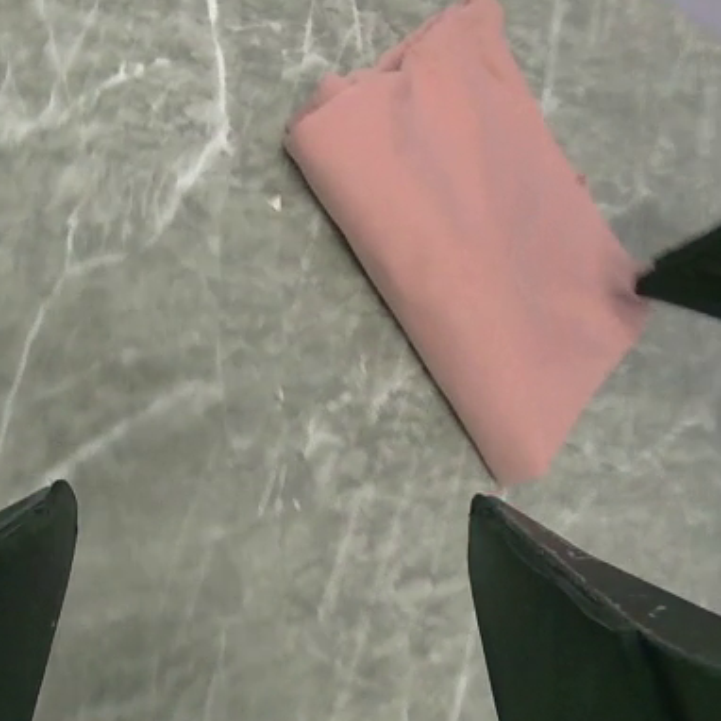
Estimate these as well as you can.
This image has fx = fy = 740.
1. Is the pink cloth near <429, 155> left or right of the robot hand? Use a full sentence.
Relative to the gripper, the pink cloth near <429, 155> is on the right.
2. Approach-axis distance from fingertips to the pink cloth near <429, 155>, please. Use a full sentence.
The fingertips would draw level with the pink cloth near <429, 155> after a forward move of 29.6 centimeters.
